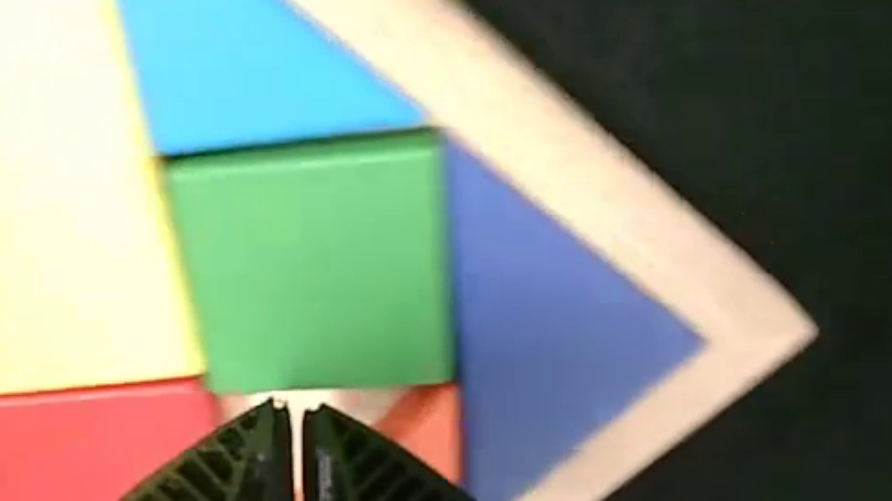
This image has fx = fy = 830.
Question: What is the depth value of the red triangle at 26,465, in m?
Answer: Estimated at 0.14 m.

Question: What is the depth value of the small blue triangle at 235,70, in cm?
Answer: Somewhere near 11 cm.

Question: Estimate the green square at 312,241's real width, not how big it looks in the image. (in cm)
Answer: It measures about 4 cm.

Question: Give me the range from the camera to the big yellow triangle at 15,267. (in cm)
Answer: About 12 cm from the camera.

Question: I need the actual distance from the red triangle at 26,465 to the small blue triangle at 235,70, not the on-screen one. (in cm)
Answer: Roughly 8 cm in a straight line.

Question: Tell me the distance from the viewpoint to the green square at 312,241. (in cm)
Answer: Maybe 12 cm.

